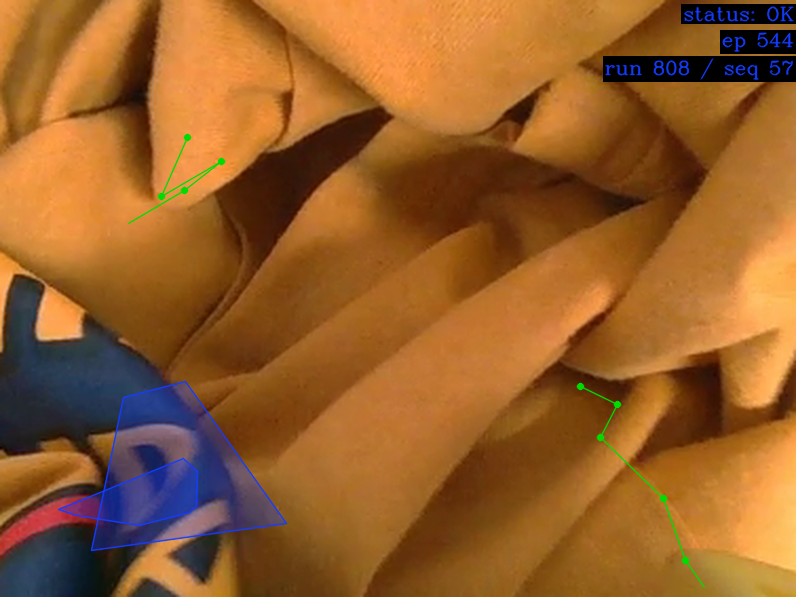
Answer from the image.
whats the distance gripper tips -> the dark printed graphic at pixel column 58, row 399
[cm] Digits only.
3.7
